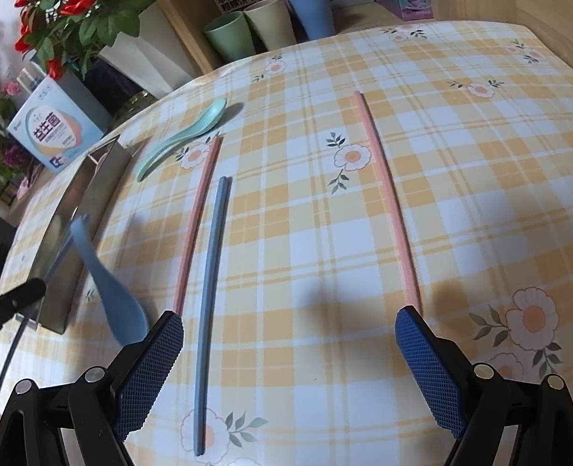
> Please tell me the depth of the point at column 236, row 372 as seen from the camera.
1) 9.3 cm 2) 16.2 cm
2
> Camera-to-point at column 285, row 23 range?
1) 71.8 cm 2) 20.6 cm 3) 38.4 cm
3
> Find the distance between the point at column 453, row 51 and the camera.
1) 26.1 cm 2) 14.0 cm
1
